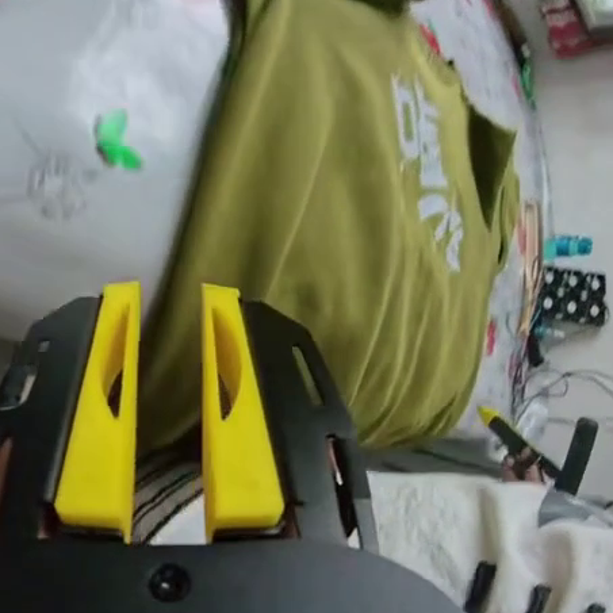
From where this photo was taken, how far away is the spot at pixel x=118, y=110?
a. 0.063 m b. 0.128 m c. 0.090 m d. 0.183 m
d
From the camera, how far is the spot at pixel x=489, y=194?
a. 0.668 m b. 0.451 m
a
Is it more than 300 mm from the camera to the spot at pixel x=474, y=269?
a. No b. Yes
b
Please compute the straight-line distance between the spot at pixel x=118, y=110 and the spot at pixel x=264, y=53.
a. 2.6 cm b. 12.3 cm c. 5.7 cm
b
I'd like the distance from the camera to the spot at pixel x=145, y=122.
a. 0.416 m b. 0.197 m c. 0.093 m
b
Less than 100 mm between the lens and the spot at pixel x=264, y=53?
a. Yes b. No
b
